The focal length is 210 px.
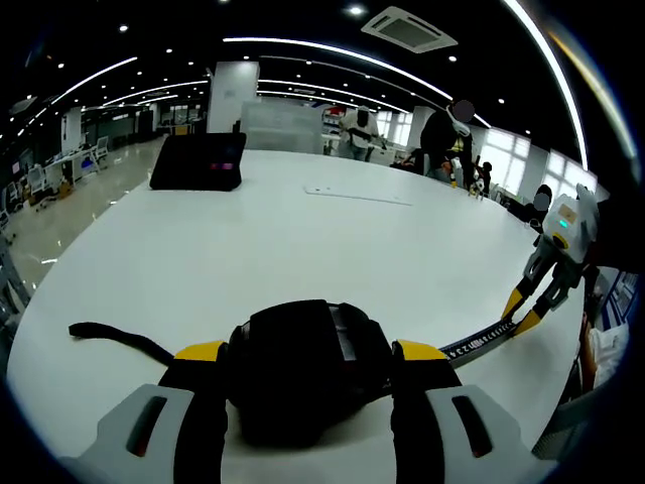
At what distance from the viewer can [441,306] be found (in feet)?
0.748

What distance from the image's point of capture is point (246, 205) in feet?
1.254

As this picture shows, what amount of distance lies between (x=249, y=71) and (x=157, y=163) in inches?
196.47

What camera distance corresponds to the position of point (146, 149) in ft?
11.539

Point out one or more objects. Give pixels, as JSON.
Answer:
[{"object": "black strap", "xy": [112, 335]}]

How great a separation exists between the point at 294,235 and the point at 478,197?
153.0cm

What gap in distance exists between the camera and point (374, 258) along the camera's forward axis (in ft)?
0.969

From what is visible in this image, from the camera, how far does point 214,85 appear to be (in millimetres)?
3366

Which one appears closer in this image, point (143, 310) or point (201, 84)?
point (143, 310)

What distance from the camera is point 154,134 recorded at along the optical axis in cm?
392.8

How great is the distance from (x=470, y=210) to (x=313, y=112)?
0.961m

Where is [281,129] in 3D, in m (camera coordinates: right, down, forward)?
(-0.195, -0.636, 1.035)

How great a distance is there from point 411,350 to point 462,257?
0.358m

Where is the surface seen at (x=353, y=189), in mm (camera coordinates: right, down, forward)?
(101, -160, 581)

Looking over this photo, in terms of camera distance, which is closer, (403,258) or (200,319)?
(200,319)

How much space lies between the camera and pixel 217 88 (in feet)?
11.281

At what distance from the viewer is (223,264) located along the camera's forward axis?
23.1cm
